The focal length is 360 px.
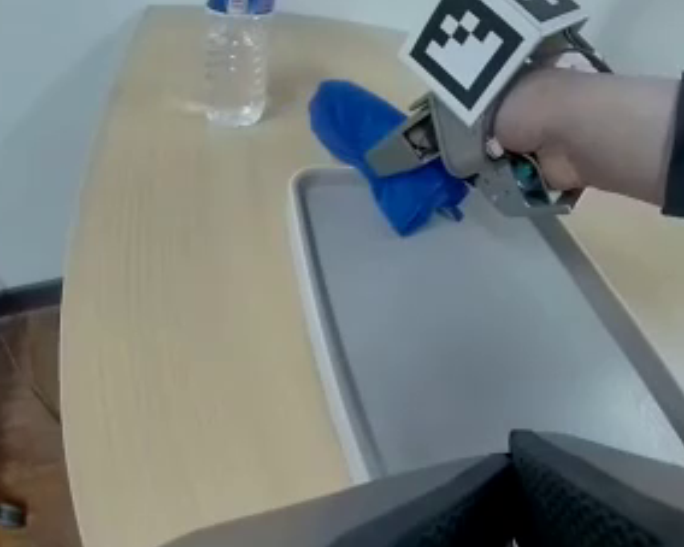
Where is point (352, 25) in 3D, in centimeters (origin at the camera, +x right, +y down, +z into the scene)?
(-1.5, -51.2, 69.9)

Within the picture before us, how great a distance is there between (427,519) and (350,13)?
0.874 meters

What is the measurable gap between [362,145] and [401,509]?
0.280m

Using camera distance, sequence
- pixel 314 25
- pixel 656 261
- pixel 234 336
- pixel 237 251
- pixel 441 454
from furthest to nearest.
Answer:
pixel 314 25 > pixel 656 261 > pixel 237 251 > pixel 234 336 > pixel 441 454

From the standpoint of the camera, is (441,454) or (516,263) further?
(516,263)

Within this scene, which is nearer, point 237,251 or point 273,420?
point 273,420

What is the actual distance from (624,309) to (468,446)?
0.207m

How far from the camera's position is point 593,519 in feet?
0.182

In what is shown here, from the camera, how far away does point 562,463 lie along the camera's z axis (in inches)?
2.87

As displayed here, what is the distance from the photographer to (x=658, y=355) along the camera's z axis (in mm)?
230

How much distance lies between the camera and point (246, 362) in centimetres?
23.8

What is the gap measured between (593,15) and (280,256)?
1172mm

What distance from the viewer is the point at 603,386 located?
226 millimetres

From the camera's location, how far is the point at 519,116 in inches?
6.83

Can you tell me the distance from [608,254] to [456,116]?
0.307 m

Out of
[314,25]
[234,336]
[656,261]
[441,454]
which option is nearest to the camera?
[441,454]

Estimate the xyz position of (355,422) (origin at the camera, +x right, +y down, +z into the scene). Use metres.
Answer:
(0.004, 0.079, 0.194)

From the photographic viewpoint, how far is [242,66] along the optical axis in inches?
13.86

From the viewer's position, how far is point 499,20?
14.2cm

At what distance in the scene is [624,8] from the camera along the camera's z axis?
74.2 cm

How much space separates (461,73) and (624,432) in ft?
0.907

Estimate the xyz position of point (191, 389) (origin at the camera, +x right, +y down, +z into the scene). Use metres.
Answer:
(-0.091, 0.066, 0.224)
